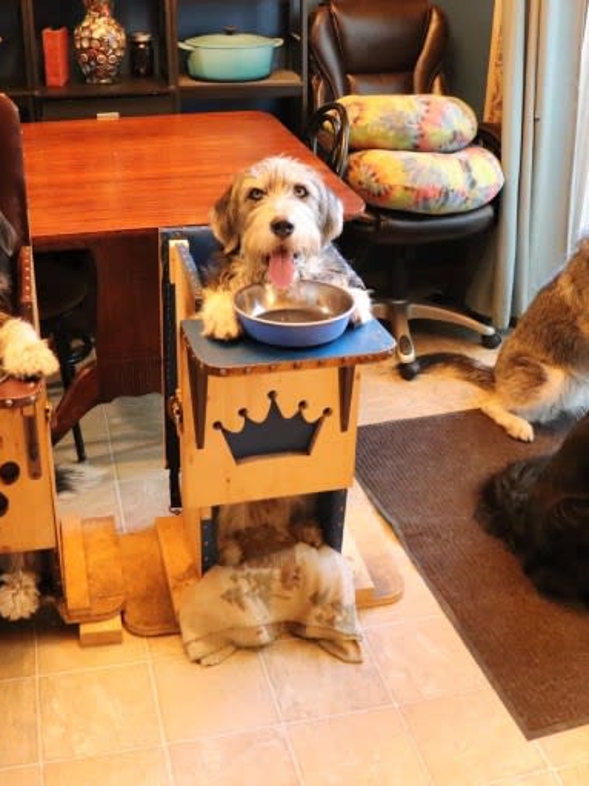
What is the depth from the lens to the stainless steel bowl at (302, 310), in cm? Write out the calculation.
Edges: (235, 311), (354, 311)
Real size across the line of sight ≈ 25.4 cm
Size in pixels = 354 - 235 = 119 px
Focal length ≈ 970 px
Depth = focal length * real size / size in pixels = 970 * 25.4 / 119 = 207.0 cm
